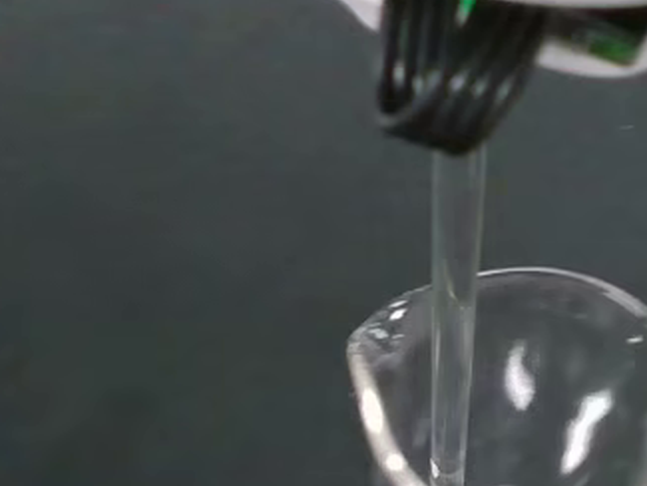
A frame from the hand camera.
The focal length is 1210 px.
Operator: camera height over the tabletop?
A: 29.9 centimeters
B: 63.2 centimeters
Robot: A
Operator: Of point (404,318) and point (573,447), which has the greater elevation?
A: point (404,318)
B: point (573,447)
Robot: A
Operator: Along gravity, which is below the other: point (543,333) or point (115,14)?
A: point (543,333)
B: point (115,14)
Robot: B
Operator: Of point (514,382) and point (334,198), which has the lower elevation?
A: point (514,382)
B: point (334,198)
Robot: B
